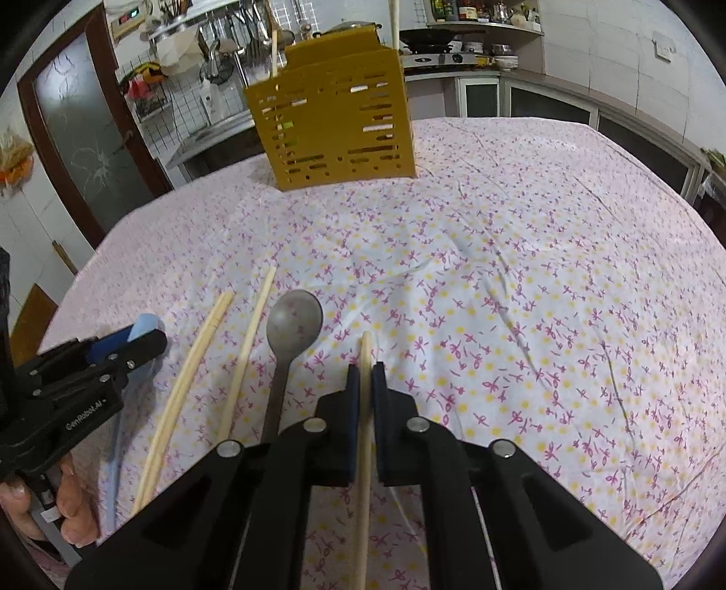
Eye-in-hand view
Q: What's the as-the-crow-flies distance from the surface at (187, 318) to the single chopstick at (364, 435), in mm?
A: 163 mm
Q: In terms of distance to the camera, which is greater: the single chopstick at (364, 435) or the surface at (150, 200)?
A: the surface at (150, 200)
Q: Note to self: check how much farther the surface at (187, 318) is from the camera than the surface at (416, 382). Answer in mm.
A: 60 mm
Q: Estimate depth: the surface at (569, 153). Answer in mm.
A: 247 mm
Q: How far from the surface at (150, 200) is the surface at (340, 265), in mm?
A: 1557 mm
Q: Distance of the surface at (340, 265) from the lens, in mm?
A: 186 mm
